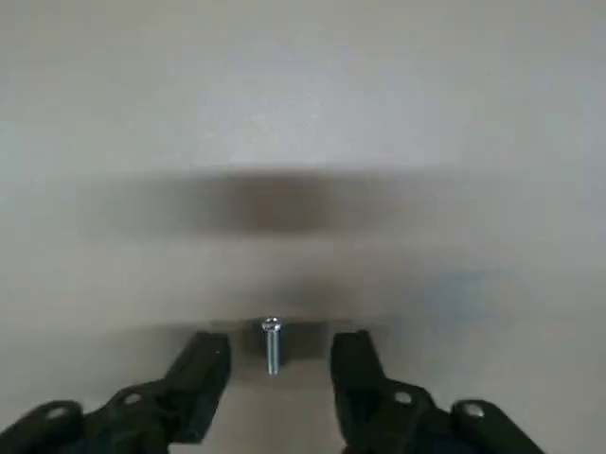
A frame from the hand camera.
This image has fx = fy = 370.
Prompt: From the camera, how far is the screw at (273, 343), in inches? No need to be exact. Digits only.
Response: 7

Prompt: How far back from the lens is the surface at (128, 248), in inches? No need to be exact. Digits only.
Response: 6

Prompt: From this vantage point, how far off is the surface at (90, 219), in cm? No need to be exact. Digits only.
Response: 16

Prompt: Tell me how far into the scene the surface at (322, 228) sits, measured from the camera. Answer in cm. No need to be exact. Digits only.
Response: 17

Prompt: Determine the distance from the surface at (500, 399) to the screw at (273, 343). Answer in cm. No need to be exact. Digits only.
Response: 12

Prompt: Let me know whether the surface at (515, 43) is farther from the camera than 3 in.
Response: Yes.

